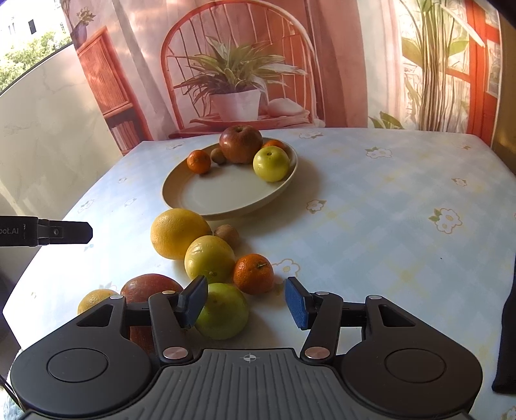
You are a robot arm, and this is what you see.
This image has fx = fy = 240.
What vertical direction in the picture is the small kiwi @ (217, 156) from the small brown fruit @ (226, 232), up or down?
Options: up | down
up

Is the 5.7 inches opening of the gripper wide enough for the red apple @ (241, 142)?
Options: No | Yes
Yes

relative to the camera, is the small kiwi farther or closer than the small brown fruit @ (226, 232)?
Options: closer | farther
farther

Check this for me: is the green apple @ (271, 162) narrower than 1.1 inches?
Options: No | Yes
No

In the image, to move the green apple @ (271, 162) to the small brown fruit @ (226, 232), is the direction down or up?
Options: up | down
down

